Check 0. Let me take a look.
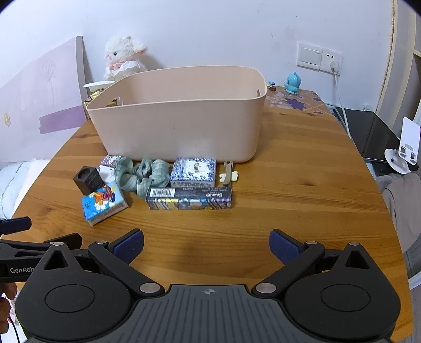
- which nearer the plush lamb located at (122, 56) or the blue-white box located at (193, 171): The blue-white box
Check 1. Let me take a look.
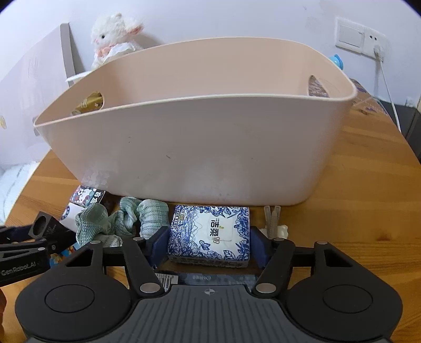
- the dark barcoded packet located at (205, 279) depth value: 11 cm
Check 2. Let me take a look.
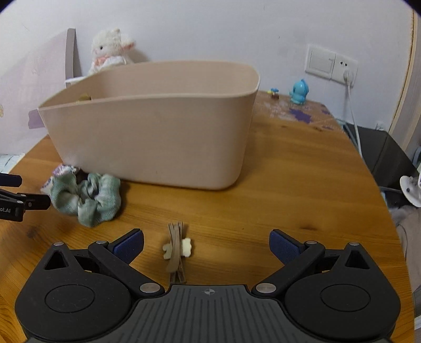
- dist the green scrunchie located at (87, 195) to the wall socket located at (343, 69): 68 cm
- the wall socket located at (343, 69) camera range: 41 cm
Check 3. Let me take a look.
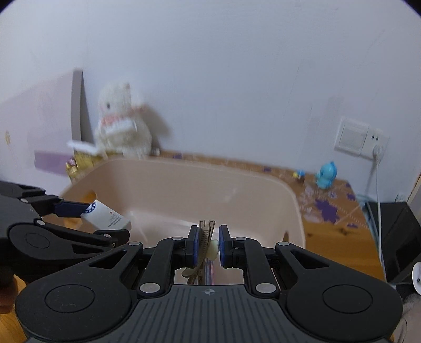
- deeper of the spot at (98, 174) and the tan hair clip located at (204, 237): The spot at (98, 174)
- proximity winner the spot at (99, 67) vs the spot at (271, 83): The spot at (271, 83)
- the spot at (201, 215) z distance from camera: 32 cm
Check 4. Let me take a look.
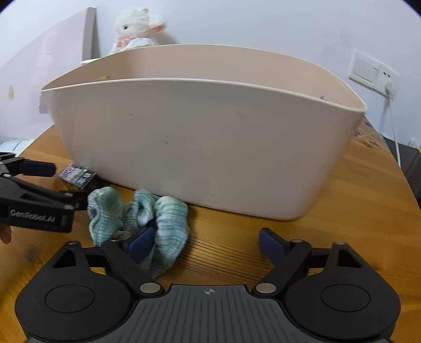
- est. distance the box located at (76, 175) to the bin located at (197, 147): 15 cm
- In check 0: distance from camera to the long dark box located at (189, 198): 25 cm
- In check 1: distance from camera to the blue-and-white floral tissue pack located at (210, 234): 13 cm
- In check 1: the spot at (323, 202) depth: 18 cm
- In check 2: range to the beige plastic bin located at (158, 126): 17 cm
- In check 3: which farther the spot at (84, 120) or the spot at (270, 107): The spot at (84, 120)
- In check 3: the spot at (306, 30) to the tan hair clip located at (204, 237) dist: 48 cm
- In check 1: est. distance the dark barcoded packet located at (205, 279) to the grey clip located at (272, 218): 8 cm
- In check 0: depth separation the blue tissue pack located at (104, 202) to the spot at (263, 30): 21 cm
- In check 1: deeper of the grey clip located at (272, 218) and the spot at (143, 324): The grey clip located at (272, 218)
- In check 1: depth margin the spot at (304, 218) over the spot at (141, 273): 11 cm
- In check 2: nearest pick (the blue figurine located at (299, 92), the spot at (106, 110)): The spot at (106, 110)
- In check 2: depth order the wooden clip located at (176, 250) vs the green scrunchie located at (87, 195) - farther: The green scrunchie
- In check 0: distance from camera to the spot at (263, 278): 19 cm
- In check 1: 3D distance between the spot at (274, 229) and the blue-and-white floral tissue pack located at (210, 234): 6 cm
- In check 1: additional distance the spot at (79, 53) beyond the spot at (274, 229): 29 cm
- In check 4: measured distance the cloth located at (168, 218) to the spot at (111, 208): 4 cm
